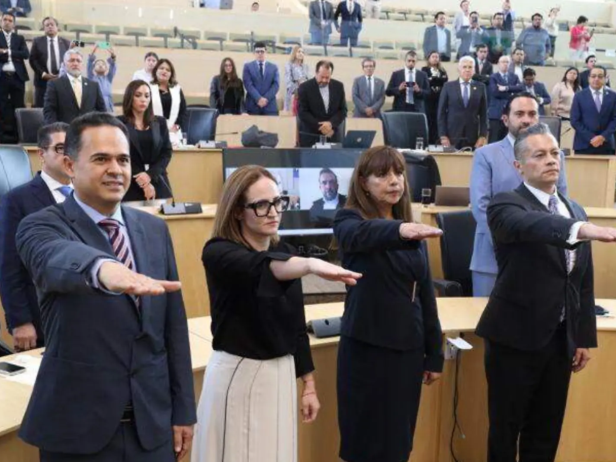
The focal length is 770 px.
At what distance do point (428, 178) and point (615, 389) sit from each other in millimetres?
2977

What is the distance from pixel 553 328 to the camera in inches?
98.4

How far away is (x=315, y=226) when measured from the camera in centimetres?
555

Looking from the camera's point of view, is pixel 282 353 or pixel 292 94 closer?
pixel 282 353

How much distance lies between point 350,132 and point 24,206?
375cm

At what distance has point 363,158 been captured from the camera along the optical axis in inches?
93.7

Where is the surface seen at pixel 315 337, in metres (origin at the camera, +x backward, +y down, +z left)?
(-2.79, 0.38, -0.03)

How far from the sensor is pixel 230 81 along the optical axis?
873 cm

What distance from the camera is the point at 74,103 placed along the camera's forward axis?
594cm

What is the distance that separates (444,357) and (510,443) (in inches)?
14.4

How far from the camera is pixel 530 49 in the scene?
11.7m

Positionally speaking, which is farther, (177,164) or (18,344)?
(177,164)

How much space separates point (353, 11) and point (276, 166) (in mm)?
6704

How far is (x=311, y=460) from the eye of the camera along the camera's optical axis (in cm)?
278

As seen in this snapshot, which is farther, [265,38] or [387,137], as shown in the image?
[265,38]

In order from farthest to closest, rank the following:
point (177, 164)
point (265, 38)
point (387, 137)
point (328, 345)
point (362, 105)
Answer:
point (265, 38) → point (362, 105) → point (387, 137) → point (177, 164) → point (328, 345)

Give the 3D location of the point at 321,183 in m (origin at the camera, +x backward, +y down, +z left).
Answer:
(-5.65, -0.35, -0.10)

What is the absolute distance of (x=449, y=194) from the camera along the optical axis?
4.80 metres

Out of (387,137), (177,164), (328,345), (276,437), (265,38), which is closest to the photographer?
(276,437)

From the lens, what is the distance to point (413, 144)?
291 inches

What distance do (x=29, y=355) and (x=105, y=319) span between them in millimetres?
1000

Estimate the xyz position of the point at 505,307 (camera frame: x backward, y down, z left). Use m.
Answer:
(-2.57, 0.26, -0.66)

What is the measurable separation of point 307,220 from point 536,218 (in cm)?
328
